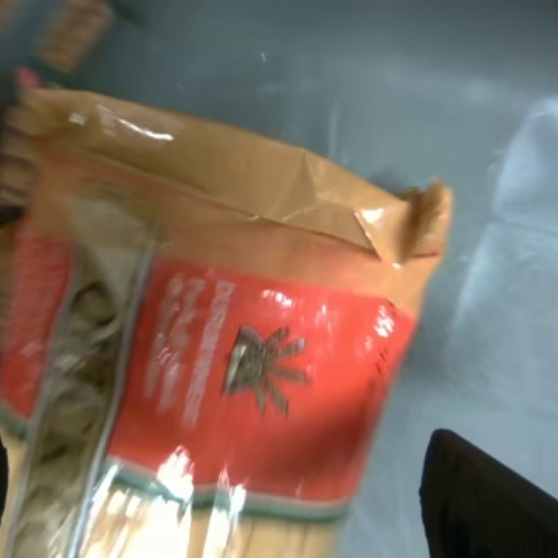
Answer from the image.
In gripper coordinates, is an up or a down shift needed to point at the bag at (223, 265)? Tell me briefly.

Move the gripper up.

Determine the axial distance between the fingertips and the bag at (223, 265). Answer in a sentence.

In the pointing direction, the distance still to close between the jaws and the bag at (223, 265) is 0.013 meters.

